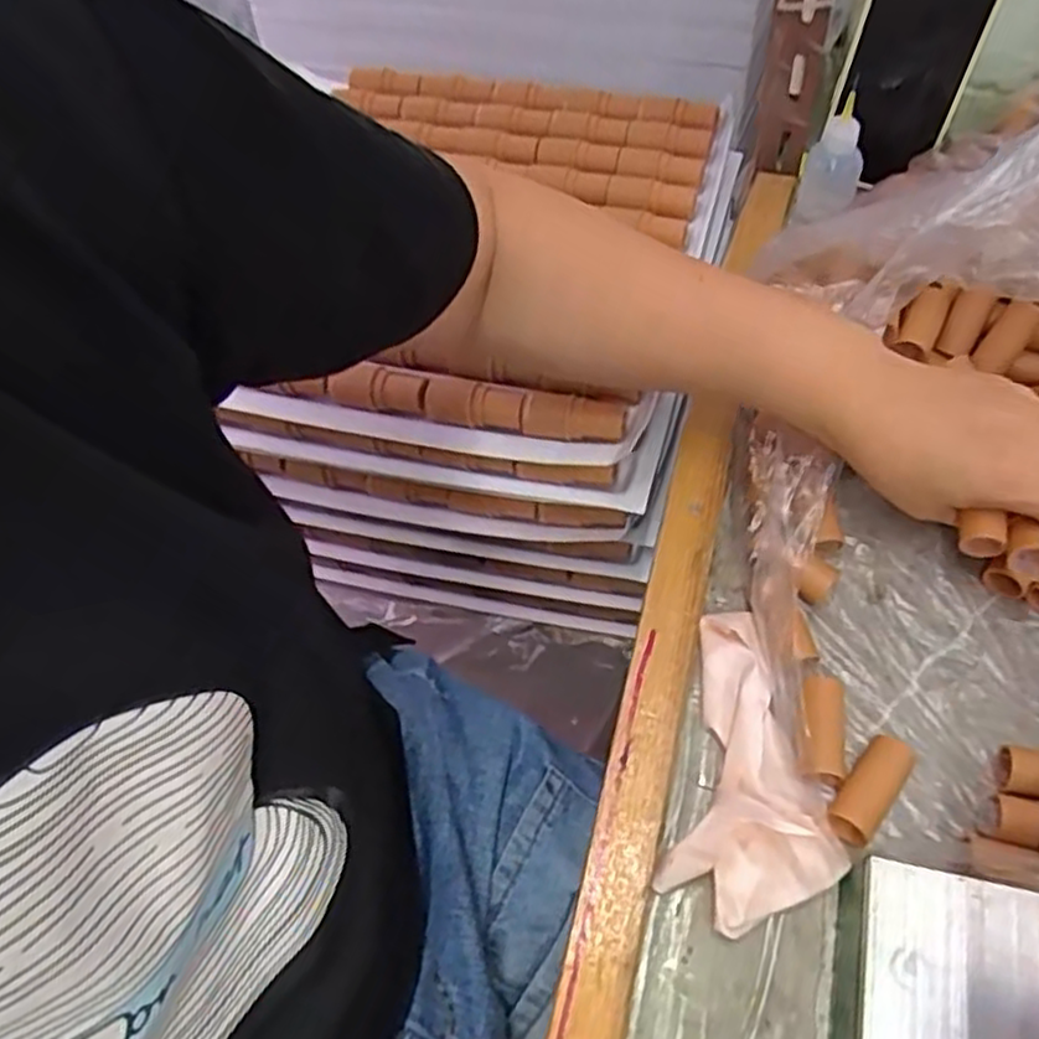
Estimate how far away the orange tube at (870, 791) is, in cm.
36.8
